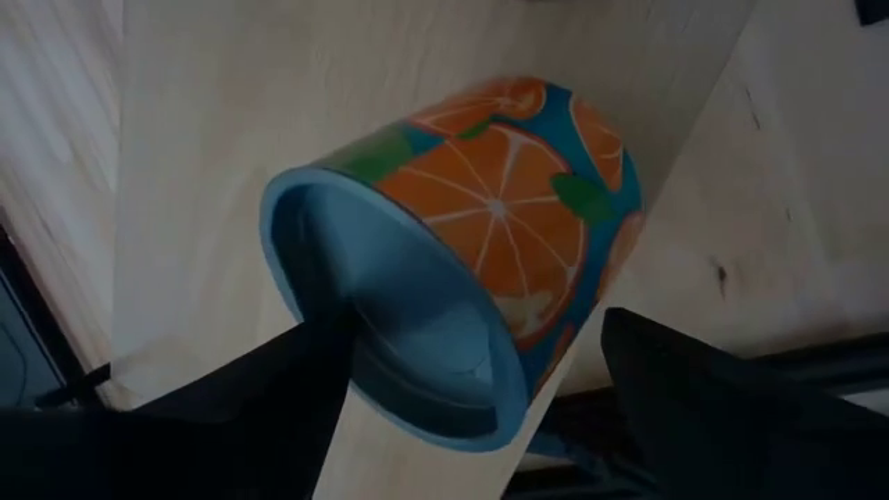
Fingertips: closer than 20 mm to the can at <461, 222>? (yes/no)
No

